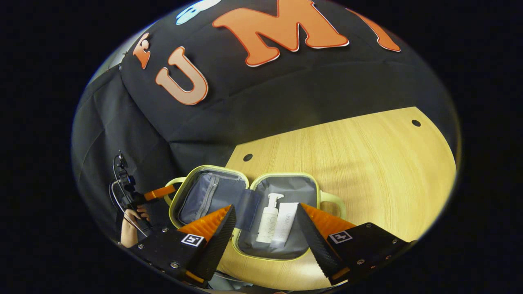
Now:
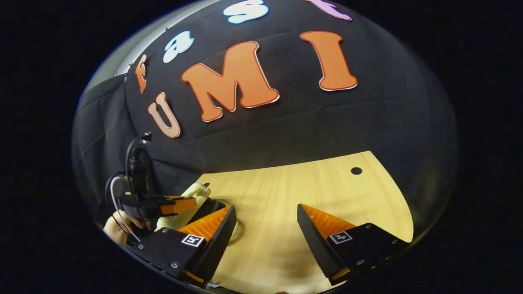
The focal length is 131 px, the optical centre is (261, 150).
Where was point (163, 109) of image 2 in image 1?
[181, 67]
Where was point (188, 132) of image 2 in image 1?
[220, 88]
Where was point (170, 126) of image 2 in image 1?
[191, 89]
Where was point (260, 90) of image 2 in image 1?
[328, 33]
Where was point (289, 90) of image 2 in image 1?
[356, 40]
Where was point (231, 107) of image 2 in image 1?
[292, 46]
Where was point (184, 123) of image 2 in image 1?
[215, 77]
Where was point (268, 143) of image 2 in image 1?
[336, 94]
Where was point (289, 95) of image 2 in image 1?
[356, 44]
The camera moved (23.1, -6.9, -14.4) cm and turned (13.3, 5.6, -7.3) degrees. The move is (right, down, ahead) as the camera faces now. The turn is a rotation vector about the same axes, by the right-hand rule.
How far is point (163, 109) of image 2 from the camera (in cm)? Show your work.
Same point in image 1: (181, 67)
Lens distortion: too large to triangulate
Depth by eye: about 54.1 cm
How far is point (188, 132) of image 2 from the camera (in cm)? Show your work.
Same point in image 1: (220, 88)
Lens distortion: too large to triangulate
Depth by eye: about 62.2 cm
